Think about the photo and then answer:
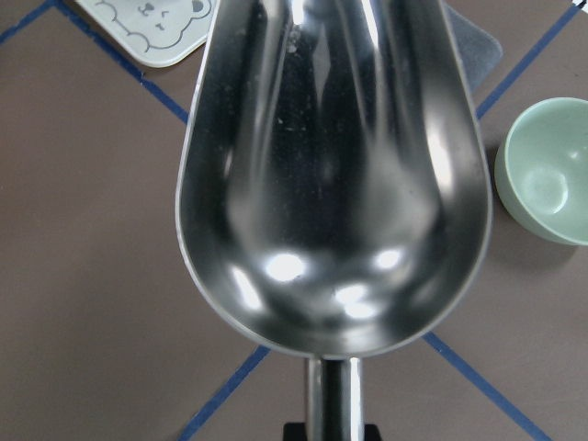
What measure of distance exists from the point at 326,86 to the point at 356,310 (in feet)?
0.28

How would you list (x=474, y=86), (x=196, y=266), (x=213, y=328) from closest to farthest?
(x=196, y=266) → (x=213, y=328) → (x=474, y=86)

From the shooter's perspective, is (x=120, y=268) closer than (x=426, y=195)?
No

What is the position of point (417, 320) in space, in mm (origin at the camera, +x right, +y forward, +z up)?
(42, 145, -35)

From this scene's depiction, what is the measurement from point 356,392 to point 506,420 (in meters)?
0.31

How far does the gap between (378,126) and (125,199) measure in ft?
0.94

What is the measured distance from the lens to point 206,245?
5.97 inches

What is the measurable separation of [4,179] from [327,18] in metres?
0.35

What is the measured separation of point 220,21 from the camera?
0.16 meters

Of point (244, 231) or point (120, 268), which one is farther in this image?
point (120, 268)

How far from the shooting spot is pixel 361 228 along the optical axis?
160mm

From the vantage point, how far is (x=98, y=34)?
16.59 inches

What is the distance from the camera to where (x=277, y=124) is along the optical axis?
163 millimetres

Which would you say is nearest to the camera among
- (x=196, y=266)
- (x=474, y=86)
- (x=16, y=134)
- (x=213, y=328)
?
(x=196, y=266)

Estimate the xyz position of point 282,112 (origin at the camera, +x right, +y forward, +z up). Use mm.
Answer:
(-5, 163, 41)

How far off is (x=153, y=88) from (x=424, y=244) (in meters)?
0.34

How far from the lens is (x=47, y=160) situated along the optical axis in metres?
0.39

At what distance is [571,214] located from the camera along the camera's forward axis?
1.295 ft

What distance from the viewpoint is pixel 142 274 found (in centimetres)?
36.9

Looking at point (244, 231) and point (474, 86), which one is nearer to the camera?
point (244, 231)

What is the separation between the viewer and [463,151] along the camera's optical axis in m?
0.16

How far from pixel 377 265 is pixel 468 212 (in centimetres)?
3.9

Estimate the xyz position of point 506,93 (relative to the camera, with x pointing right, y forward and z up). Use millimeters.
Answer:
(217, 435, 129)
